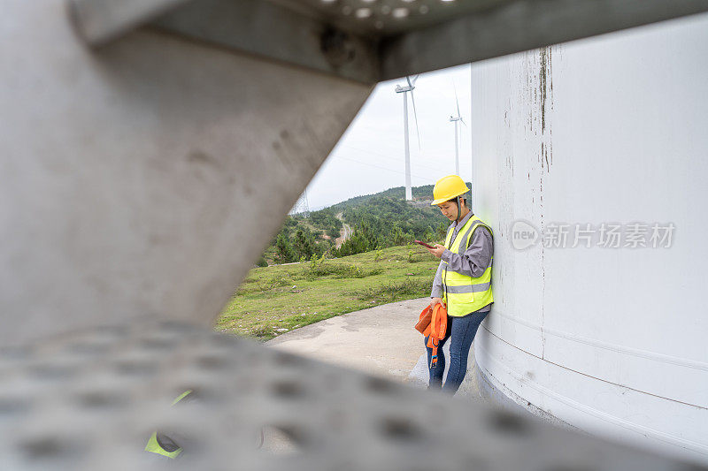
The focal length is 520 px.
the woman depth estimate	3.27 m
